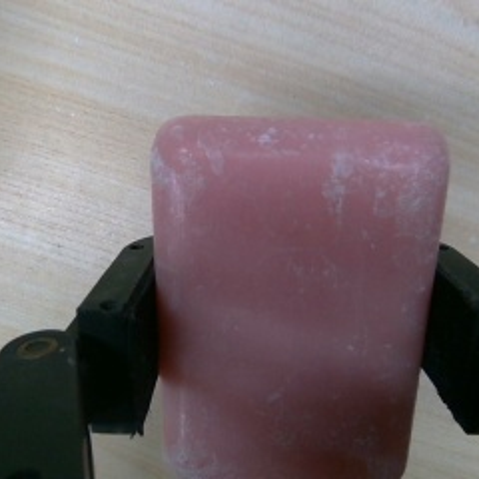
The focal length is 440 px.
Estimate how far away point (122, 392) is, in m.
0.073
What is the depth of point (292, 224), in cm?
7.3
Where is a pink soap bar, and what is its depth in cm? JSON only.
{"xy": [298, 202], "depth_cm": 7.2}
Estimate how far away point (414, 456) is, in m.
0.151
